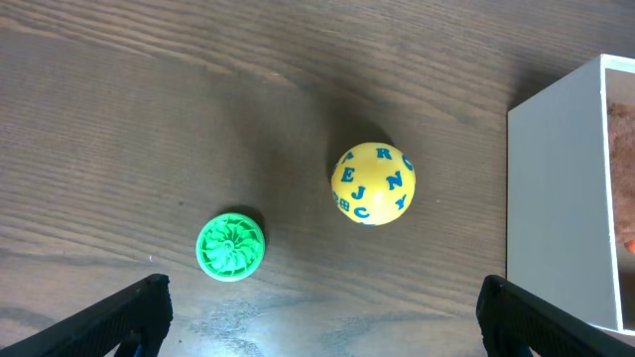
Let's figure out how wide the yellow ball at [373, 179] is.
A: 6.2 cm
B: 3.0 cm
A
Not the length, the width: how wide is the green disc at [230, 243]?
A: 5.1 cm
B: 1.6 cm
C: 9.1 cm
D: 2.8 cm
A
Q: distance between the green disc at [230, 243] and the brown plush at [620, 110]?
A: 14.9 cm
B: 7.1 cm
C: 31.4 cm
D: 66.2 cm
C
What is the distance between the camera and the green disc at [230, 243]?
A: 24.7 cm
B: 13.6 cm
C: 7.5 cm
A
Depth estimate for the yellow ball at [373, 179], please.
A: 43.0 cm
B: 22.8 cm
C: 81.1 cm
B
